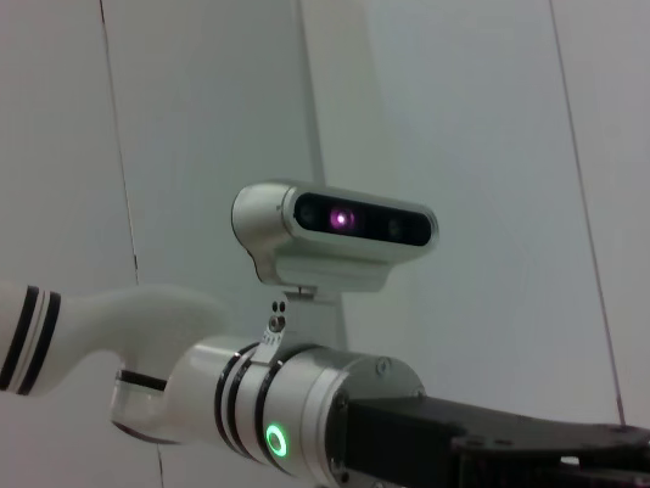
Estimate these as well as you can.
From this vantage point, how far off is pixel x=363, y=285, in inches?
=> 16.5 inches
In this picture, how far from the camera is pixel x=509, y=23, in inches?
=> 25.8 inches
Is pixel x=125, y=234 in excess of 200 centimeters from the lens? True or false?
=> False
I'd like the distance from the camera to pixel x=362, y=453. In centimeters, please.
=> 32.2 centimeters
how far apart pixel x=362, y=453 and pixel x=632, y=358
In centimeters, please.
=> 32.7 centimeters
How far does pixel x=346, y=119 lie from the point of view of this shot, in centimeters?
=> 110.3 centimeters
